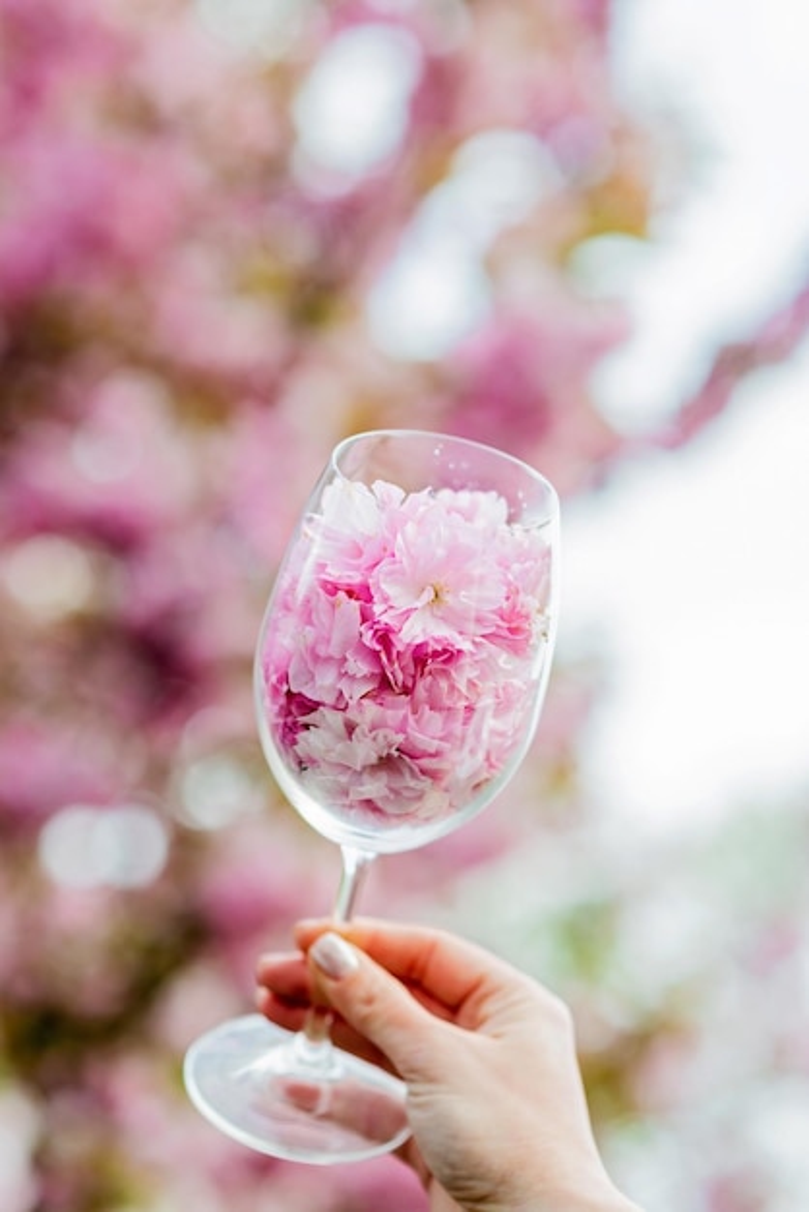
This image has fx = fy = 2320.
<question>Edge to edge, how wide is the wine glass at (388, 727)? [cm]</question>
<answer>7.2 cm</answer>
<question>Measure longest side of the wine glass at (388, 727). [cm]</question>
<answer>19.8 cm</answer>
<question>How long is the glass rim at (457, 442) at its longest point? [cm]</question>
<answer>5.8 cm</answer>
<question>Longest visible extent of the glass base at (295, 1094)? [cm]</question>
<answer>7.3 cm</answer>
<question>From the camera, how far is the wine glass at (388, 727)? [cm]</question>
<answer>60.8 cm</answer>
